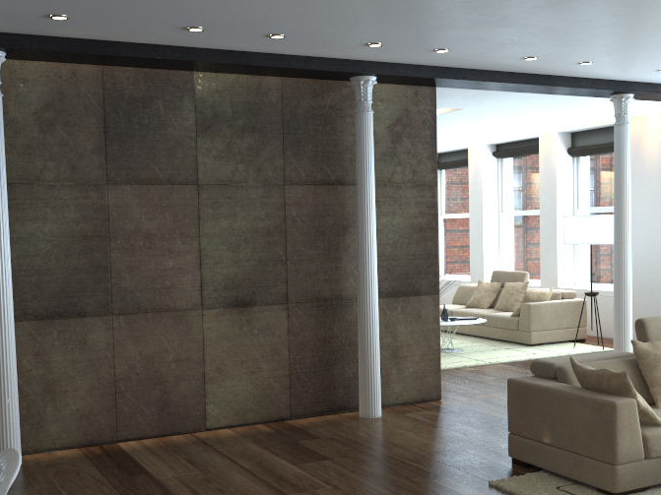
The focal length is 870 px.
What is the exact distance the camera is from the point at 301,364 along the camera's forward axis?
294 inches

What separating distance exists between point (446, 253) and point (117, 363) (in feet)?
33.9

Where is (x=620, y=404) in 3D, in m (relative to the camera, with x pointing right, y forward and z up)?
(1.67, 4.99, -0.91)

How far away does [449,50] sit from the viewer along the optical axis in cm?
689

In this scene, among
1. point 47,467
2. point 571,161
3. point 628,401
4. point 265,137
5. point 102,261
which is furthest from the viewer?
point 571,161

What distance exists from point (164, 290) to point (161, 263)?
0.22 m

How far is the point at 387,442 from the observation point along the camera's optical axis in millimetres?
6549

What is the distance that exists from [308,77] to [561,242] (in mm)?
6956

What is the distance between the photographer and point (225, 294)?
7.14 metres

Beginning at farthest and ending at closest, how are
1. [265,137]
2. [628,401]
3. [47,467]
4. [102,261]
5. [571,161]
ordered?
[571,161] > [265,137] > [102,261] > [47,467] > [628,401]

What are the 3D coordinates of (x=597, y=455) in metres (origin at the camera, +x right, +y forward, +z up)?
(1.58, 5.10, -1.23)

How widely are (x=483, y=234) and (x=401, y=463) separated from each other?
9174 mm

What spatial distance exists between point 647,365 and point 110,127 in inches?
168

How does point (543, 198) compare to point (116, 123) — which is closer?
point (116, 123)

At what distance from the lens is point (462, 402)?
800 centimetres

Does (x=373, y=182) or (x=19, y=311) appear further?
(x=373, y=182)

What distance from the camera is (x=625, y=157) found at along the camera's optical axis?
870 cm

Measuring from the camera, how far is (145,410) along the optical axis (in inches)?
270

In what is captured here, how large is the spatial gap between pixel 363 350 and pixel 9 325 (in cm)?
286

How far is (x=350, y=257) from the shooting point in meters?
7.66

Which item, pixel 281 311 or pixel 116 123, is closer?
pixel 116 123

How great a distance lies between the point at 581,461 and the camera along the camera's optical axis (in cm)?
522

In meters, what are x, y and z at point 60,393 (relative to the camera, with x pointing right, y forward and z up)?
(-2.03, 6.57, -1.10)
